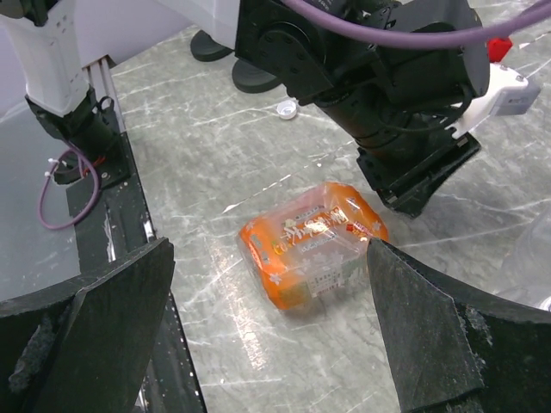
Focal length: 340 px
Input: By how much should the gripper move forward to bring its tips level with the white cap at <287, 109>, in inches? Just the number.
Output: 15.2
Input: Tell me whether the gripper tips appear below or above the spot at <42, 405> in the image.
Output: above
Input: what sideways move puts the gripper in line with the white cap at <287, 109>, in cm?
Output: right 1.2
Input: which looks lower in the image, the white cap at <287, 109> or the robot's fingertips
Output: the robot's fingertips
